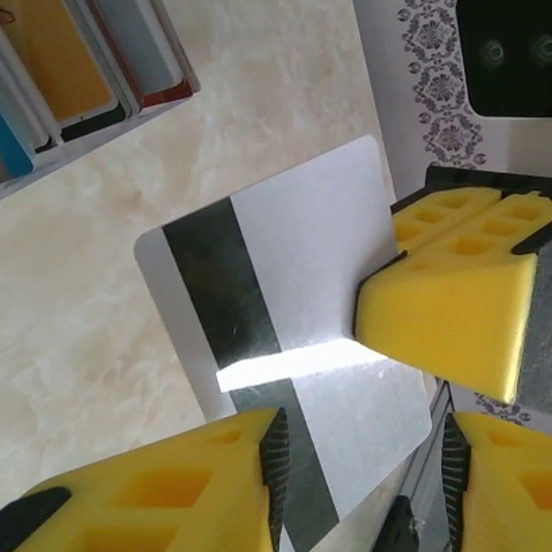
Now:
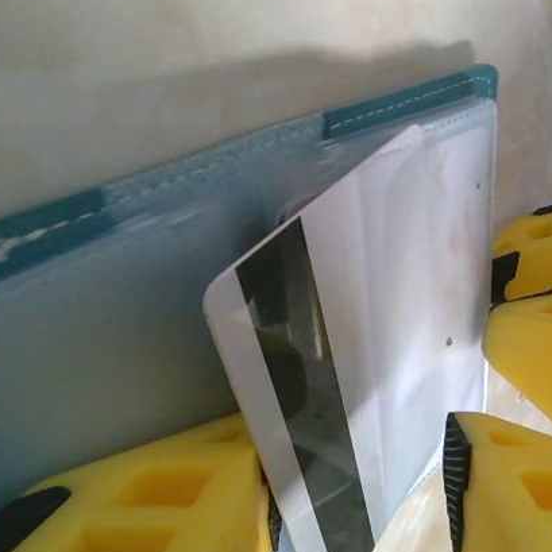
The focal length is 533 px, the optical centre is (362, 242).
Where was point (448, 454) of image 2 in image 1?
on the gripper
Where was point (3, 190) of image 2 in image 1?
out of view
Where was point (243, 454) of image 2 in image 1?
on the gripper
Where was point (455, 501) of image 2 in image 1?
on the gripper
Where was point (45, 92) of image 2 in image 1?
out of view
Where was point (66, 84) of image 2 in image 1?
out of view
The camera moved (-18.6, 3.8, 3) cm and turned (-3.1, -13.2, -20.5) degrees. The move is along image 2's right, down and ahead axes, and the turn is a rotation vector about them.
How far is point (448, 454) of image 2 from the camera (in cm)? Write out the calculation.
Same point in image 1: it moves with the camera, so can't triangulate
Depth by eye ≈ 8.9 cm
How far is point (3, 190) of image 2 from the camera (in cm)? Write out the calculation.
Same point in image 1: out of view, so can't triangulate
Depth by eye ≈ 6.4 cm
